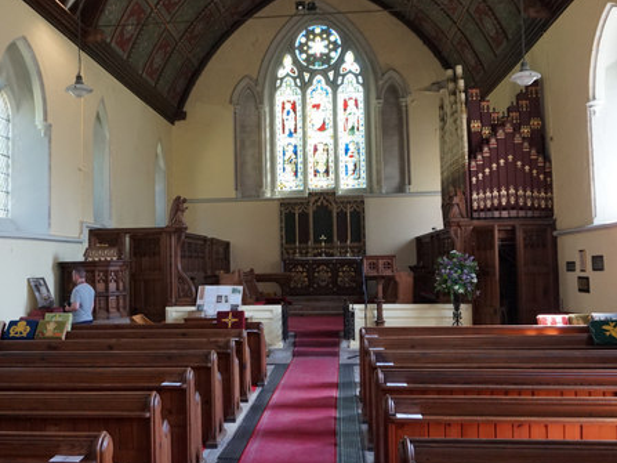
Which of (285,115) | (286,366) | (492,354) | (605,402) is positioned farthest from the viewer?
(285,115)

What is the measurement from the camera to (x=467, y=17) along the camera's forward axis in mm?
14085

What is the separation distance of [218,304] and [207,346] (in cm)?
339

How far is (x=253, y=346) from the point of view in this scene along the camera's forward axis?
7.70m

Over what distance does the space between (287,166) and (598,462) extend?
52.9ft

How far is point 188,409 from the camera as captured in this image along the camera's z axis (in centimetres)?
429

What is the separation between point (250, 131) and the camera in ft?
59.5

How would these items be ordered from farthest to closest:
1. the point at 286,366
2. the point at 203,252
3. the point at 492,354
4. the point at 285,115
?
the point at 285,115 > the point at 203,252 > the point at 286,366 > the point at 492,354

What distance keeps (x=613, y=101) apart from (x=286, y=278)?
8731 millimetres

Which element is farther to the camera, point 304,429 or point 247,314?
point 247,314

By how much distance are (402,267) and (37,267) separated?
997 cm

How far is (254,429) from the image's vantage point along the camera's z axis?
222 inches

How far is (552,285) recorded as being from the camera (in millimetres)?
10481

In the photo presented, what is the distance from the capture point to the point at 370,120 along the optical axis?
1796cm

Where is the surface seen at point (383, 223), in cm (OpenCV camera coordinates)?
(190, -22, 1752)

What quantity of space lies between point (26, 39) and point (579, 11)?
796 cm

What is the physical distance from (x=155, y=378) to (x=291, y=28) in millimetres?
15070

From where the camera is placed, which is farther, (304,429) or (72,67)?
(72,67)

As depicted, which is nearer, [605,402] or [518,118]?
[605,402]

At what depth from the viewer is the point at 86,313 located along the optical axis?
8.01m

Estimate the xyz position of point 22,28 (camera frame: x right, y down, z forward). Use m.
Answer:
(-4.20, -2.98, 9.63)

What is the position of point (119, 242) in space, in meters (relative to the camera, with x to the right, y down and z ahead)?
(-3.32, 0.19, 11.69)

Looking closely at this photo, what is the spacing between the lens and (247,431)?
219 inches
